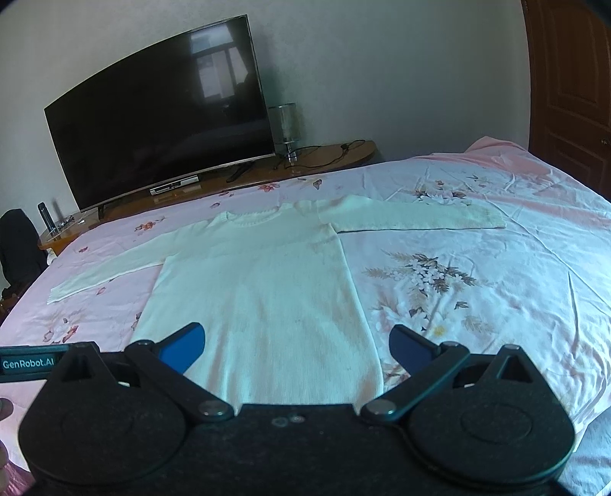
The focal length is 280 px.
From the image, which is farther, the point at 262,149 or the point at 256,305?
the point at 262,149

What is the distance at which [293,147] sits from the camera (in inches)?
56.15

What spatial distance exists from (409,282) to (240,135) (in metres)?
1.071

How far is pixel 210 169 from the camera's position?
1.274 metres

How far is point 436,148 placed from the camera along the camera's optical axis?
4.826ft

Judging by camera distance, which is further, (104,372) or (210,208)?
(210,208)

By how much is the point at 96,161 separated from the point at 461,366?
5.440 ft

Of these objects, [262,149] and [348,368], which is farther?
[262,149]

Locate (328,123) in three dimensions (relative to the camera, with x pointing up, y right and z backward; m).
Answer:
(0.729, 0.151, -1.399)

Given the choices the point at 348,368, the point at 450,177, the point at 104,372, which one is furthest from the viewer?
the point at 450,177

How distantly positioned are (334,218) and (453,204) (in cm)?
29.0

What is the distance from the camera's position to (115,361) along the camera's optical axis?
0.075 m

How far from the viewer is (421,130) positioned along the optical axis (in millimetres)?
1417

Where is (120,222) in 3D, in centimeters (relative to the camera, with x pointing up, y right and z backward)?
(13.1, -63.8, -85.3)

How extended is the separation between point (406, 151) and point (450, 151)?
0.309 meters

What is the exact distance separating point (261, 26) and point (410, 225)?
1302 mm

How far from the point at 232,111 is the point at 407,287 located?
3.600 feet

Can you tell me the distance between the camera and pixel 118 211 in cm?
127.8

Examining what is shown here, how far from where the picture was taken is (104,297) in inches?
19.94

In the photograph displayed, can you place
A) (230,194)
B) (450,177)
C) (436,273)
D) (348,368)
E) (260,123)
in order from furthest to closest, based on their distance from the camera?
(260,123)
(230,194)
(450,177)
(436,273)
(348,368)

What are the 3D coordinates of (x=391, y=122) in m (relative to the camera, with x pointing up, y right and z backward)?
(0.763, 0.503, -1.396)

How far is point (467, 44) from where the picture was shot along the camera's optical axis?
1.079 m

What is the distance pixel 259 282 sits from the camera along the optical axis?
47.1cm
